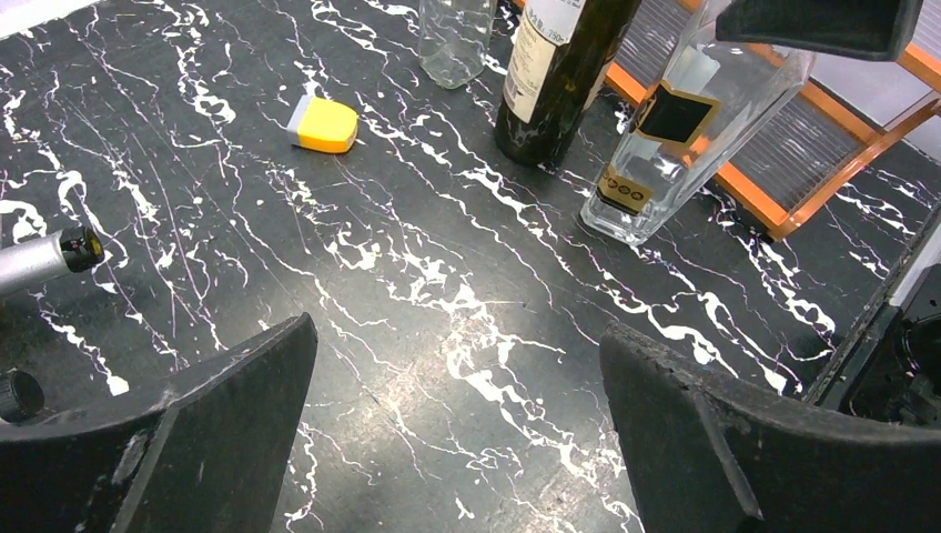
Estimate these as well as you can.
(1) Along the viewing direction, how far away is the white label at pixel (534, 50)?
Options: 0.339 meters | 0.701 meters
Solution: 0.339 meters
(2) Lateral shift needed to align the end effector with the white label at pixel (534, 50)?
Options: 0.054 meters to the right | 0.054 meters to the left
Solution: 0.054 meters to the right
(3) Quick check: fingertips to the bottle at pixel (569, 33), along the approach axis, how far?
Options: 0.238 meters | 0.133 meters | 0.426 meters
Solution: 0.238 meters
(4) What is the distance that the fingertips are from the small yellow block?
Options: 0.188 meters | 0.065 meters | 0.320 meters | 0.110 meters
Solution: 0.320 meters
